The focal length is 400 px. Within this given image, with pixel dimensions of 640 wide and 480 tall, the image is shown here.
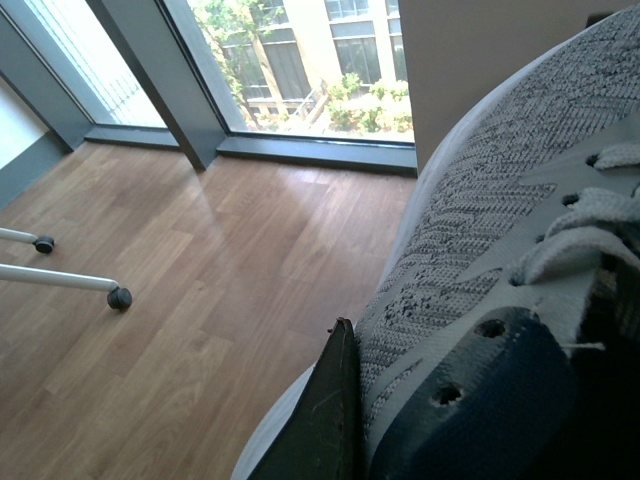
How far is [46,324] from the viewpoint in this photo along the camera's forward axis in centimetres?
120.2

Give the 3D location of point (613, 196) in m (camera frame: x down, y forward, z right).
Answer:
(-0.009, 0.074, 0.055)

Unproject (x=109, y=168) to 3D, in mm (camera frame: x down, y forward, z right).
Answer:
(-349, 1790, -951)

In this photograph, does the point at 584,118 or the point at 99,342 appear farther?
the point at 99,342

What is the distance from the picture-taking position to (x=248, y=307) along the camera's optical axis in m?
1.032

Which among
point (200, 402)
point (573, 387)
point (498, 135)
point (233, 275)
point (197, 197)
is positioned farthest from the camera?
point (197, 197)

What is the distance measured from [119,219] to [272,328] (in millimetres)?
871

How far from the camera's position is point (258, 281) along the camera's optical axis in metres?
1.086

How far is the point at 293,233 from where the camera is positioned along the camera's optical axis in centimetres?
118.0

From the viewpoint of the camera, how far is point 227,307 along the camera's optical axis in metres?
1.052

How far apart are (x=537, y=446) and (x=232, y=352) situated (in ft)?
3.128

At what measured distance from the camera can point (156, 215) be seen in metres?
1.440

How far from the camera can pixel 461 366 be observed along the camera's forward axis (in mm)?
64

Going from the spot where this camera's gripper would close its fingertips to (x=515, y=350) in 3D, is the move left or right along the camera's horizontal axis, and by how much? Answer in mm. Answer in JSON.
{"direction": "right", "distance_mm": 21}

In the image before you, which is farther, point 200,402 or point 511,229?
point 200,402

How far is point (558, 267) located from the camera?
71mm

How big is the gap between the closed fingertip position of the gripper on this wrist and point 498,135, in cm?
7.1

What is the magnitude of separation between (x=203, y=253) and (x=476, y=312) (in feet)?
3.986

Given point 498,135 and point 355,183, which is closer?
point 498,135

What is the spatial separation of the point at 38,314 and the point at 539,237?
1502mm

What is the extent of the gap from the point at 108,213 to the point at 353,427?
169.8 centimetres

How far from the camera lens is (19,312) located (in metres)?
1.274

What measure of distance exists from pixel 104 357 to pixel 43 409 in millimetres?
178

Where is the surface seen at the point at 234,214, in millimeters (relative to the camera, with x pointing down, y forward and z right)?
(-103, 1321, -283)

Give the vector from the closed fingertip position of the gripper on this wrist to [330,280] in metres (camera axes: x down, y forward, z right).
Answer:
(0.067, 0.919, 0.017)

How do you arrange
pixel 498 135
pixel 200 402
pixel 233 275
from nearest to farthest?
pixel 498 135 < pixel 200 402 < pixel 233 275

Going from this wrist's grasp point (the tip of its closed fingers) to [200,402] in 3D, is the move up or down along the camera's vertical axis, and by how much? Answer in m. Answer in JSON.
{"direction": "down", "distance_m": 0.329}
